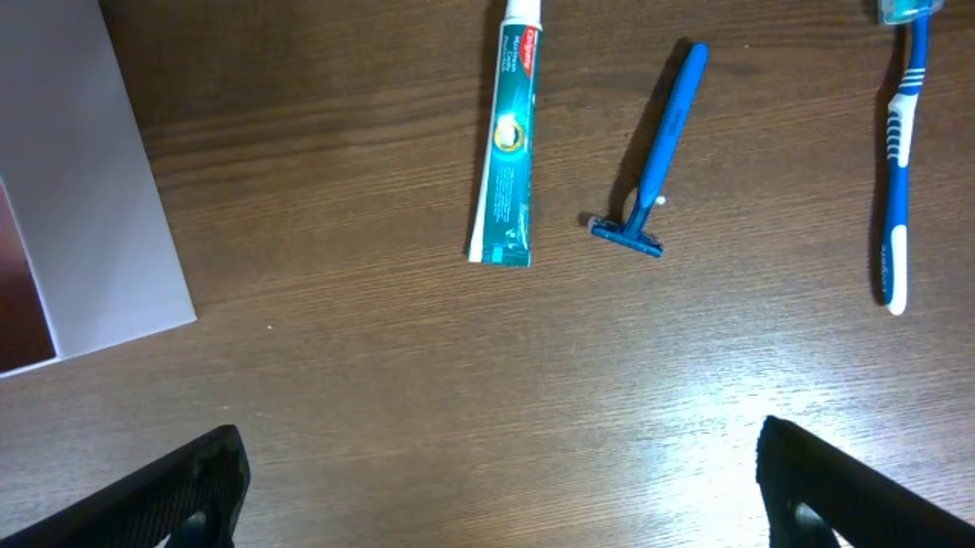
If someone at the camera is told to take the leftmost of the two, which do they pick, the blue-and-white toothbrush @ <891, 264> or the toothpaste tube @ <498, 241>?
the toothpaste tube
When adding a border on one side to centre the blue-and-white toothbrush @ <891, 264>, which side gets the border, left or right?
right
